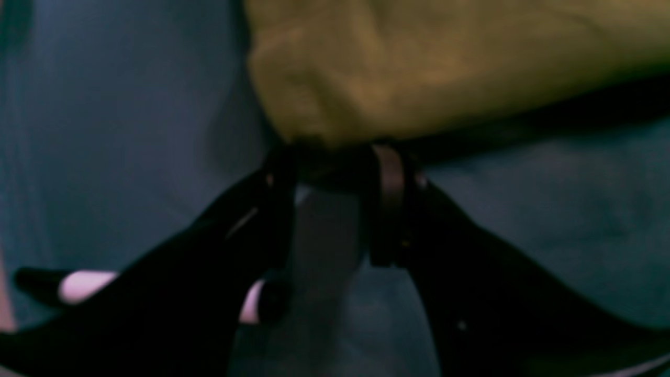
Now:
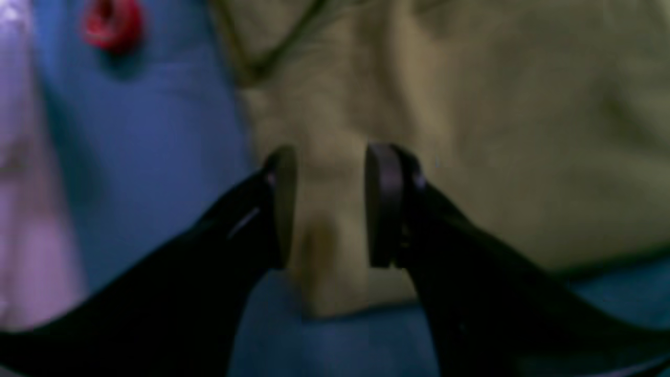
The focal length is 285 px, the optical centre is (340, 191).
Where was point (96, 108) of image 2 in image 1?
out of view
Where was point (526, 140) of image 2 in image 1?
out of view
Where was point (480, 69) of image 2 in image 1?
out of view
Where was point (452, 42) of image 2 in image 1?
out of view
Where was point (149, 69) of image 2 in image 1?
out of view
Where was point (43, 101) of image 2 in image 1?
out of view
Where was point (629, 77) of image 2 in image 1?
out of view
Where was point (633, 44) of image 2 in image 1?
out of view
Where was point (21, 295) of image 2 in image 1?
out of view
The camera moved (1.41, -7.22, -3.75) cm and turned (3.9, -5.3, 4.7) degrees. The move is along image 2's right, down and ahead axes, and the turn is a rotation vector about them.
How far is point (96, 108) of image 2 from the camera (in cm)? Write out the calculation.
In image 1: out of view, so can't triangulate
Depth ~ 22.2 cm
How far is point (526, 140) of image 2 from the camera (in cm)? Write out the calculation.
In image 1: out of view, so can't triangulate
Depth ~ 13.8 cm
